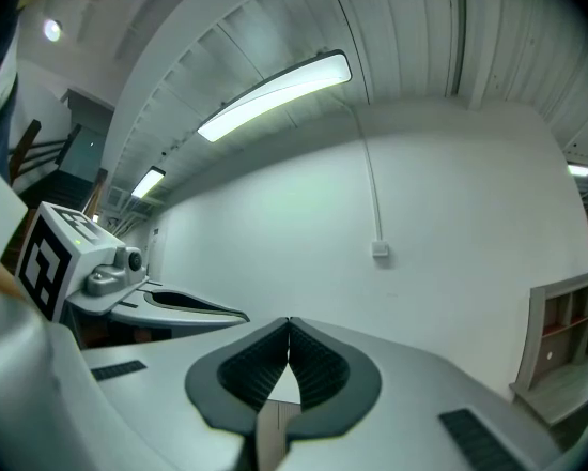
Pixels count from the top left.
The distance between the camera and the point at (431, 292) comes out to 0.70 metres.
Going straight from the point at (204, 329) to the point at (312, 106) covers 1.68 metres.
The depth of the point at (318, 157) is 1.24 metres.
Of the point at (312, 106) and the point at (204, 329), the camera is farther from the point at (312, 106).
